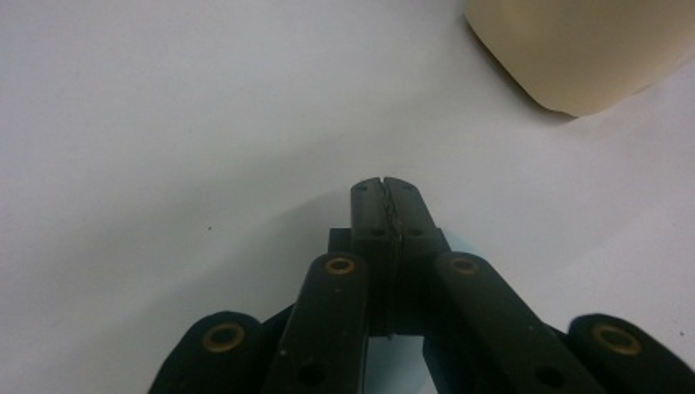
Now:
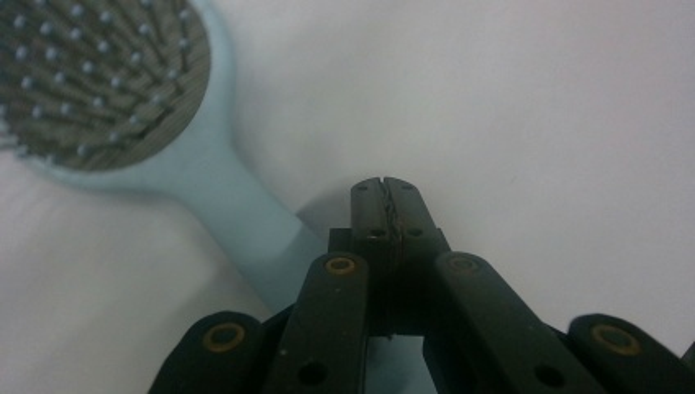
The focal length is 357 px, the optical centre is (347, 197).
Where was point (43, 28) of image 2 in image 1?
out of view
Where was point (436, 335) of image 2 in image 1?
on the gripper
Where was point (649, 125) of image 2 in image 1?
out of view
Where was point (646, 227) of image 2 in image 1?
out of view
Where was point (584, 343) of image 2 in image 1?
on the gripper
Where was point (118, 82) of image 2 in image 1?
out of view
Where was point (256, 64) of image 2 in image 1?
out of view
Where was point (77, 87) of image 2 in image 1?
out of view
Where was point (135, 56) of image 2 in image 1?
out of view
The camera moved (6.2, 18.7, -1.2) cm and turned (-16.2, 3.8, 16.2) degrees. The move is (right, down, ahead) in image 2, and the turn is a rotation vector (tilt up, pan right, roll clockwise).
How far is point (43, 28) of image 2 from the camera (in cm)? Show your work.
Match in image 1: out of view, so can't triangulate
Depth ≈ 9.3 cm
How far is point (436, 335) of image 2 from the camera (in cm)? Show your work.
Match in image 1: it moves with the camera, so can't triangulate
Depth ≈ 6.9 cm
